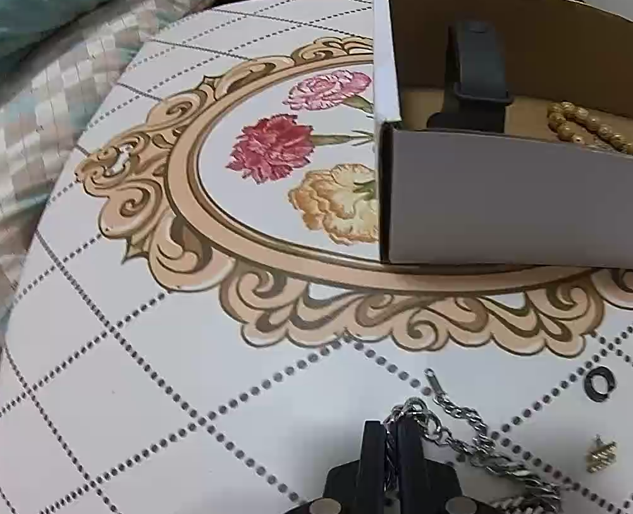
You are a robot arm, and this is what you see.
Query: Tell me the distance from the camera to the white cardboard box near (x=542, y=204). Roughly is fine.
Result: Approximately 4 in
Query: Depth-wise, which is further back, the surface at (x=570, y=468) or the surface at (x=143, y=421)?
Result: The surface at (x=143, y=421)
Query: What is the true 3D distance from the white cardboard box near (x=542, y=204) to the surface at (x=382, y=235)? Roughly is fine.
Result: Approximately 2 in
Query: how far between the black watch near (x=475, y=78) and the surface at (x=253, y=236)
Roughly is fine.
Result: Approximately 4 in
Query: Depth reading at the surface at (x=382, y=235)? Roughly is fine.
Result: Approximately 5 in
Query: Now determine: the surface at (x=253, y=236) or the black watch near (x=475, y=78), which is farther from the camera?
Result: The surface at (x=253, y=236)
